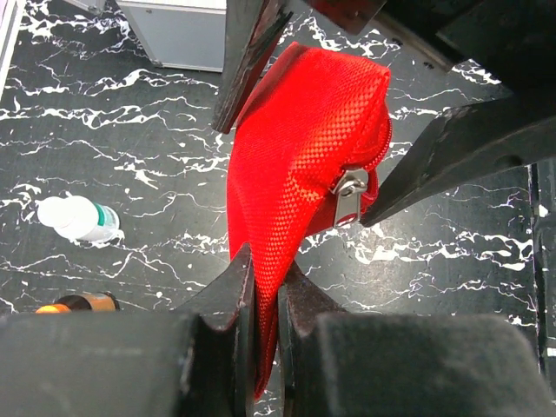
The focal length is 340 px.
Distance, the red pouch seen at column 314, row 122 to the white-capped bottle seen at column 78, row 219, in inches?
13.1 inches.
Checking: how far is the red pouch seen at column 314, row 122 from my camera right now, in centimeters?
8.5 centimeters.
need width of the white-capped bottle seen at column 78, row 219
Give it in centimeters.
4.5 centimeters.
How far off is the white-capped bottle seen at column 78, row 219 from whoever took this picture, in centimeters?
34.3 centimeters.
